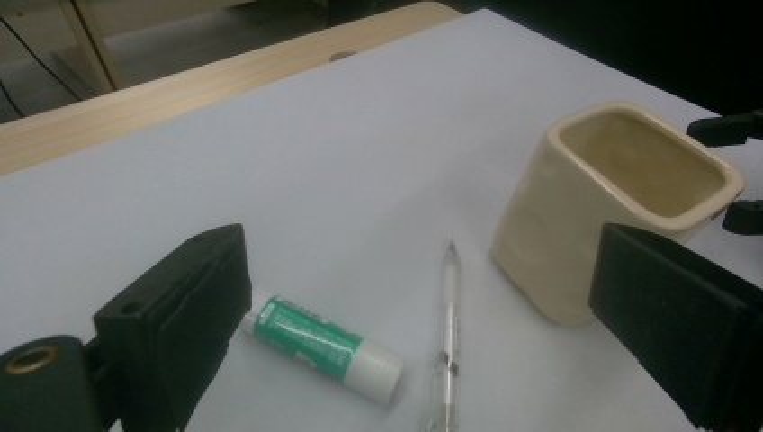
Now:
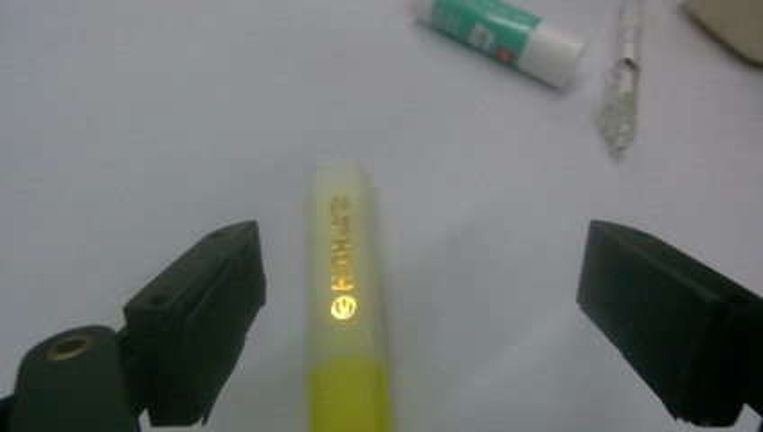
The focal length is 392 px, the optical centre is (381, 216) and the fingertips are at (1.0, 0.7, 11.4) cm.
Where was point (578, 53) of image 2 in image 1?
[397, 377]
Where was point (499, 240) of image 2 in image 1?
out of view
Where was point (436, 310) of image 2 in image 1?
out of view
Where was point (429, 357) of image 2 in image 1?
out of view
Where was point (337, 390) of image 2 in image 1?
out of view
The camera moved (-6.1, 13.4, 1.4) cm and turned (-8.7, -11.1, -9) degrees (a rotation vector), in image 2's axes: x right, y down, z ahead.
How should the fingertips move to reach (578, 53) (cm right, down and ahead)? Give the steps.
In image 1: (397, 377)
Lens distortion: small
Without the rotation = (397, 377) rotated by (8.7, 11.1, 9) degrees = (451, 320)
Parallax in y = 320 - 53 = 267 px
Pixels from centre = 320 - 216 = 104 px
Depth = (focal length * move down - pixels from centre * move ahead) / parallax = (392 * 13.4 - 104 * 1.4) / 267 = (5252.8 - 145.6) / 267 = 5107.2 / 267 = 19.1 cm
Right of the camera = (x - centre x) * depth / focal length = (578 - 381) * 19.1 / 392 = 9.6 cm
Down from the camera = (y - centre y) * depth / focal length = (53 - 216) * 19.1 / 392 = -7.9 cm
From the fingertips = (right, down, depth) - fingertips = (9.6, -7.9, 19.1) - (1.0, 0.7, 11.4) = (8.6, -8.6, 7.7) cm
Between the fingers? no
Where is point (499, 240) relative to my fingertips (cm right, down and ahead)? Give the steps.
In image 1: out of view, so can't triangulate
Depth ~ 15.9 cm
Right of the camera = (x - centre x) * depth / focal length = (499 - 381) * 15.9 / 392 = 4.8 cm
Down from the camera = (y - centre y) * depth / focal length = (240 - 216) * 15.9 / 392 = 1.0 cm
From the fingertips = (right, down, depth) - fingertips = (4.8, 1.0, 15.9) - (1.0, 0.7, 11.4) = (3.8, 0.3, 4.5) cm
Between the fingers? no
